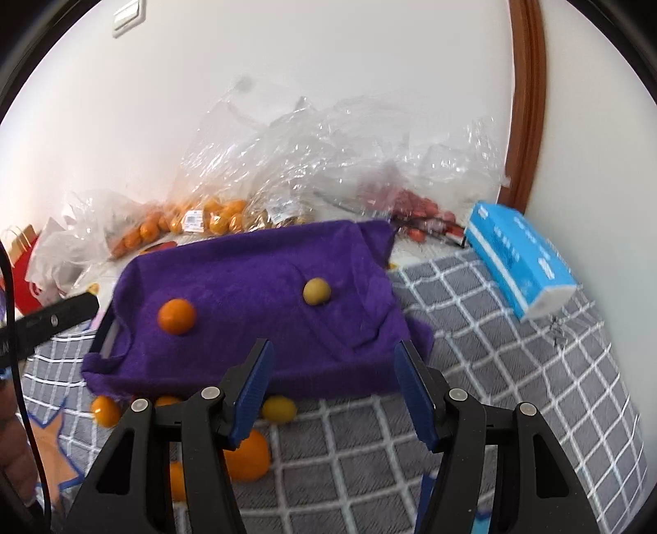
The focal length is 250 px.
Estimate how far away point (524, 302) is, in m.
0.210
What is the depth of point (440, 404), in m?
0.069
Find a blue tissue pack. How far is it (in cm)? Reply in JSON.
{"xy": [520, 267], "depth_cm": 21.7}
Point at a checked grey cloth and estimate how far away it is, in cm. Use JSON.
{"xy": [513, 370], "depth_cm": 17.8}
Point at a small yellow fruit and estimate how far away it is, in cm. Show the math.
Pixel: (316, 291)
Endpoints: (302, 295), (330, 288)
Apparent size = √((330 − 302)² + (295 − 288)²) = 29 px
Real size ≈ 2.9 cm
Depth = focal length × real size ÷ apparent size = 250 × 2.9 ÷ 29 = 25.0 cm
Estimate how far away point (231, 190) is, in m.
0.376
